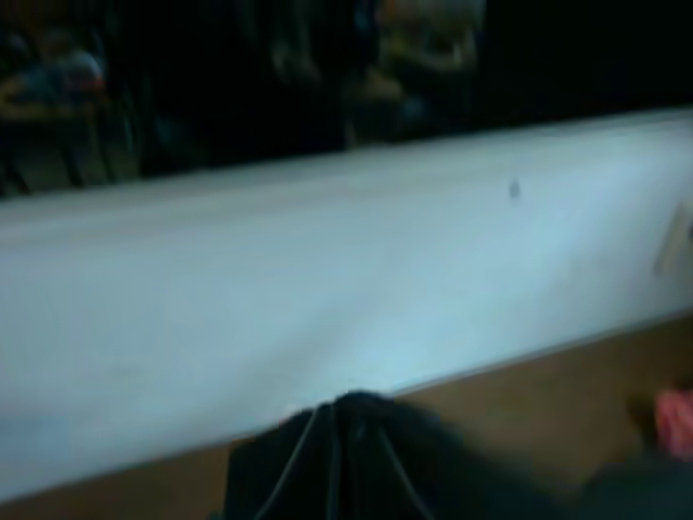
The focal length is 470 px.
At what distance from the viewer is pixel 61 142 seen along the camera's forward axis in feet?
1.537

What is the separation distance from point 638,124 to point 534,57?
0.214 metres

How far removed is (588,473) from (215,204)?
1.977 ft

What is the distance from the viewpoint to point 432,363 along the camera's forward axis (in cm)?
75.2

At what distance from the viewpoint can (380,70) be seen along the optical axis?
20.86 inches

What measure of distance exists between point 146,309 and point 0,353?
0.512ft

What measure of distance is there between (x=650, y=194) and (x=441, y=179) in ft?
1.245

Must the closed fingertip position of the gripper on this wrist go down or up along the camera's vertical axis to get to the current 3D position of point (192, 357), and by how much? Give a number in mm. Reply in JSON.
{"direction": "down", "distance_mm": 89}

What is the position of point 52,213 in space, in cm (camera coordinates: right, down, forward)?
(-29.0, -4.6, 46.0)

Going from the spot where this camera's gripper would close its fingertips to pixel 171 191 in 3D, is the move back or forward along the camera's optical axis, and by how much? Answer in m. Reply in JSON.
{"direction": "forward", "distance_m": 0.402}

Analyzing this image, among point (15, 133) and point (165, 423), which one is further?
point (165, 423)

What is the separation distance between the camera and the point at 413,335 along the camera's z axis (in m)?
0.703

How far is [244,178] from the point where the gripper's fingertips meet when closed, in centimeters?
45.7

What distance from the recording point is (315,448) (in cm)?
7.2

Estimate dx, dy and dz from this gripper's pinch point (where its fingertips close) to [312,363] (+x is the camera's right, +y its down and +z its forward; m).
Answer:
(-0.047, 0.112, 0.569)

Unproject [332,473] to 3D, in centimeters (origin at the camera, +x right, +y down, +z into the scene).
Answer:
(-0.2, 3.0, 6.6)

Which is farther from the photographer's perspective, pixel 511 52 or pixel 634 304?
pixel 634 304

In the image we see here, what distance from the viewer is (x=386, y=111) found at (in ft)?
1.825

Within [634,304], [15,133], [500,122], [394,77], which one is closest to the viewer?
[15,133]

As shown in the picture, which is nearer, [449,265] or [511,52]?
[511,52]

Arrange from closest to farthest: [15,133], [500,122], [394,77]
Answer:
1. [15,133]
2. [394,77]
3. [500,122]

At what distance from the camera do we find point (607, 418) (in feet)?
2.332

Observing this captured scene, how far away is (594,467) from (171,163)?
2.212 ft

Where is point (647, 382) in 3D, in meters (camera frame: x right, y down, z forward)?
(0.503, 0.204, 0.773)

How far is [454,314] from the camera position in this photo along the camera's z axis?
2.322ft

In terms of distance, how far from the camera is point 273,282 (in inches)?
22.61

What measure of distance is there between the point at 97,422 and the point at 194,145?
1.234 ft
